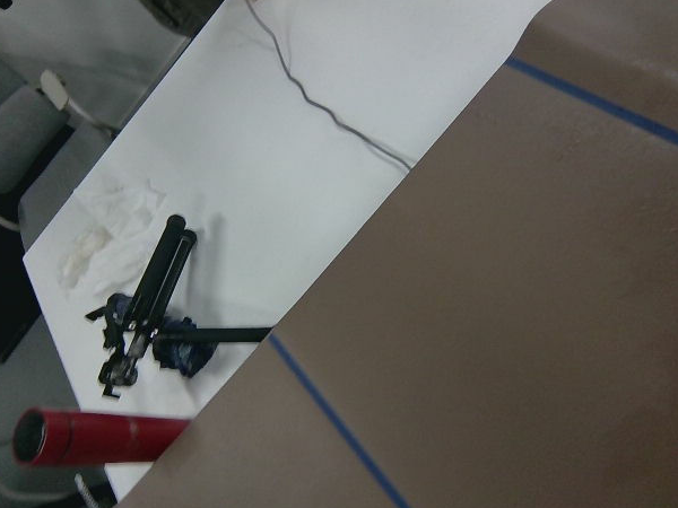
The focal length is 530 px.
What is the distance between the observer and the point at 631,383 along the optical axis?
0.396 metres

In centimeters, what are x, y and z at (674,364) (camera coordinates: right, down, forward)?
(25.0, 8.2, 38.6)

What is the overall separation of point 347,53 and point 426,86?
0.544 ft

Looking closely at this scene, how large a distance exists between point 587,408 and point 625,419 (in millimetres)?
27

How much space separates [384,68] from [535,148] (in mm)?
340

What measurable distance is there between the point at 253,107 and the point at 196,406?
48.7cm

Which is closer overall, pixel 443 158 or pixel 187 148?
pixel 443 158

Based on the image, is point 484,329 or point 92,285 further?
point 92,285

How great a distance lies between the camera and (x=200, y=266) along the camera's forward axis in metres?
0.829

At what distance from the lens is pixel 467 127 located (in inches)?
21.29

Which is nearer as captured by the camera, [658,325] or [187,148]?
[658,325]

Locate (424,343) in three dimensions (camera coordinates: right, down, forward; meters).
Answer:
(0.080, 0.084, 0.491)

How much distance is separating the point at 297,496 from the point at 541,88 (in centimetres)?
46.4

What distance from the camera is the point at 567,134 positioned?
48.5cm

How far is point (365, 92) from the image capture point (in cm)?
77.0

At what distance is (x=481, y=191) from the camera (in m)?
0.511

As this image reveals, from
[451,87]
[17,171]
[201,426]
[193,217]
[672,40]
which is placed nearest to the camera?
[672,40]

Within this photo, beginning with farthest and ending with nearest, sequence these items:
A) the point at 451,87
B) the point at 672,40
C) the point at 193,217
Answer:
the point at 193,217 > the point at 451,87 > the point at 672,40

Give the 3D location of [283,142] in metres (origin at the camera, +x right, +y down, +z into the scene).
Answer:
(-0.087, -0.174, 0.824)

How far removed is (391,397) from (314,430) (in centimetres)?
9.0

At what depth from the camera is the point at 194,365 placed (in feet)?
2.345

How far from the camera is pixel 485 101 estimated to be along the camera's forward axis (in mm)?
540

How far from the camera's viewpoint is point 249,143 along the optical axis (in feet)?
2.831
